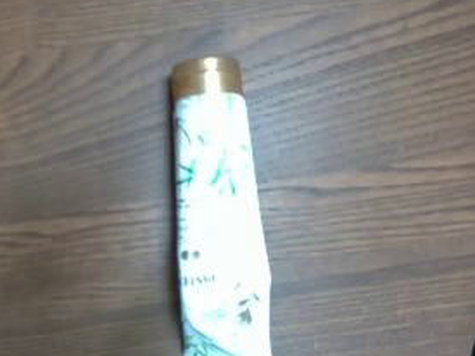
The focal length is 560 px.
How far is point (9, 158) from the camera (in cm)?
40.2
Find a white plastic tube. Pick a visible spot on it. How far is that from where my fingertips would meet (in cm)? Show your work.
Where the fingertips would meet: at (159, 349), depth ≈ 9.5 cm
White plastic tube: at (221, 242), depth ≈ 35.5 cm
Forward = object depth - fingertip depth = 35.5 - 9.5 = 26.0 cm
Right of the fingertips ≈ 3.7 cm
Down from the fingertips ≈ 2.4 cm
Total distance = √(forward² + right² + down²) = √(26.0² + 3.7² + 2.4²) = 26.4 cm
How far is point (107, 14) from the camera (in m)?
0.418
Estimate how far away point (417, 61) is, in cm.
41.9
